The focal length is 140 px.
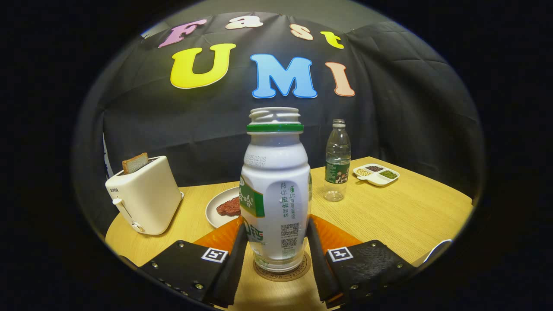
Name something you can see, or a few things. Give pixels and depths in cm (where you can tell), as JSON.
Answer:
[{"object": "clear water bottle", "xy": [337, 162]}, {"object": "toaster", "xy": [144, 196]}, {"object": "plate", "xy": [212, 214], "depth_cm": 27.0}, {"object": "round coaster", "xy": [283, 271]}, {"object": "table", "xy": [410, 216]}]

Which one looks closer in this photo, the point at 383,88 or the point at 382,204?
the point at 382,204

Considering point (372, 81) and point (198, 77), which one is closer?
point (198, 77)

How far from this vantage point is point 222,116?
49.1 centimetres

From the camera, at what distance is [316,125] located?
670 mm

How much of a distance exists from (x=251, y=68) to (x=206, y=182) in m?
0.59

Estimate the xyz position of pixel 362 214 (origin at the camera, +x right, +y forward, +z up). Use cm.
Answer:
(17.8, 25.3, -13.5)

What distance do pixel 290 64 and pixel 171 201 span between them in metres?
0.79

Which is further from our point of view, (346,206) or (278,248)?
(346,206)

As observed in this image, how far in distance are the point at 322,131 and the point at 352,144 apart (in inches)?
10.63

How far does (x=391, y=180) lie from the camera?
0.35 meters

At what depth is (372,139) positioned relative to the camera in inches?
34.52

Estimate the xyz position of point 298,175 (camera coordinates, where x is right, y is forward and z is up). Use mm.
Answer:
(11, 87, -10)

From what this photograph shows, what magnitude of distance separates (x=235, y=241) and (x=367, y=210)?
0.976 feet

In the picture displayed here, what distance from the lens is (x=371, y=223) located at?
21.7 centimetres

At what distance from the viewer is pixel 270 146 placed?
0.280ft

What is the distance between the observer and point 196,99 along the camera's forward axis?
0.43 m

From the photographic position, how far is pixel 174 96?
1.254 feet
